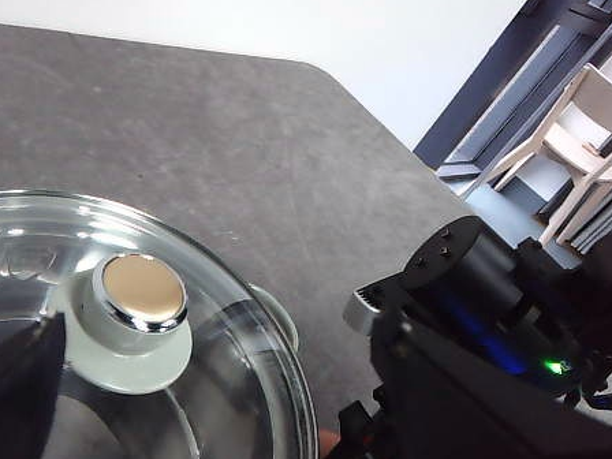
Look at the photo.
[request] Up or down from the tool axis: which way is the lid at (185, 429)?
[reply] Move down.
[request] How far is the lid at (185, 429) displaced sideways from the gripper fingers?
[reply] That's 23 millimeters left.
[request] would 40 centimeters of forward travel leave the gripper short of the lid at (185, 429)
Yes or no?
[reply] No
